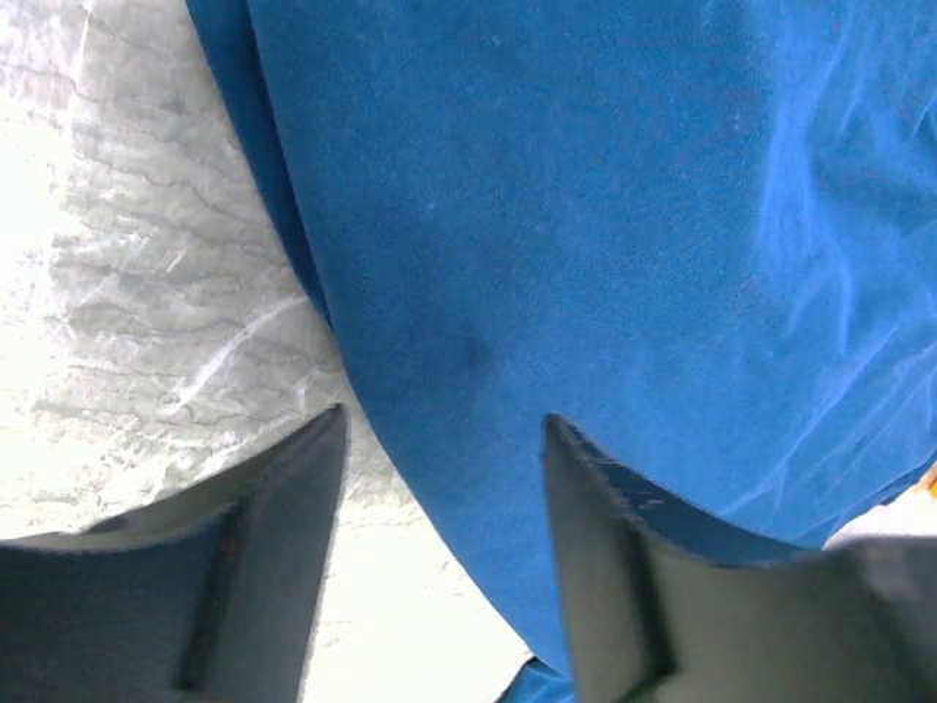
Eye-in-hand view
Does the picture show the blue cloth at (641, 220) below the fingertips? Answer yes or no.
No.
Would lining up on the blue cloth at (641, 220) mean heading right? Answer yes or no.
yes
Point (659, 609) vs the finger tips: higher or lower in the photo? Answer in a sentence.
In the photo, point (659, 609) appears lower than the finger tips.
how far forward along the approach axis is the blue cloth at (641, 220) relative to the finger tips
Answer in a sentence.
The approach-axis offset between the TCP and the blue cloth at (641, 220) is 86 mm.
